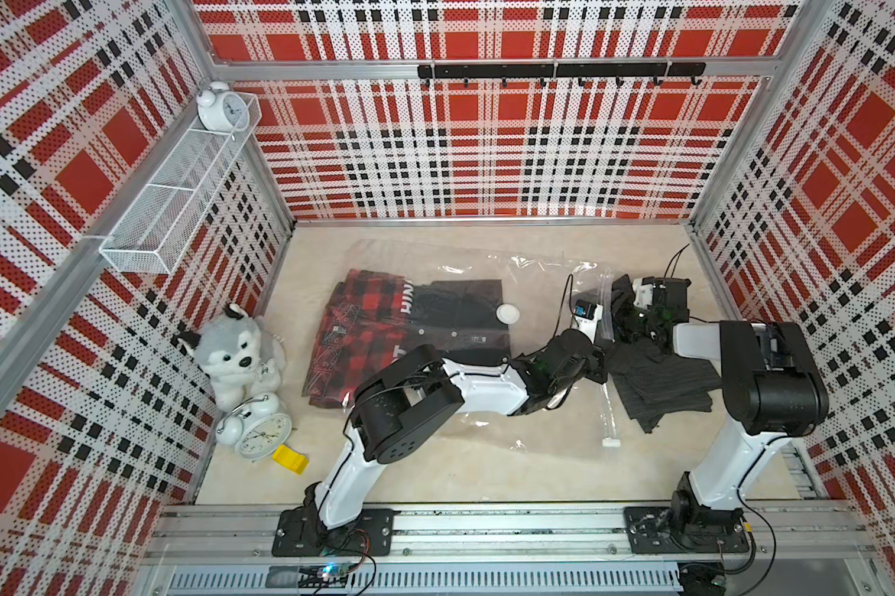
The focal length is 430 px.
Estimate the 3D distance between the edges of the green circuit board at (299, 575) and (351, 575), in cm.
10.5
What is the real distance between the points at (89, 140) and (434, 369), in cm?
61.3
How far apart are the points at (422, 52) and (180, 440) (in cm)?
90.7
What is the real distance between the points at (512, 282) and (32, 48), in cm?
91.3
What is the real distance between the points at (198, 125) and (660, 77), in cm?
92.6
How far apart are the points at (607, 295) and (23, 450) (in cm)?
95.8
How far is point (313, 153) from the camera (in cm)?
111.2
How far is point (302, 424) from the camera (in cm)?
87.8
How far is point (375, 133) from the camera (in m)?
1.070
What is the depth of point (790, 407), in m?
0.499
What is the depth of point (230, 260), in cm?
101.0
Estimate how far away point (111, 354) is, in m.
0.672
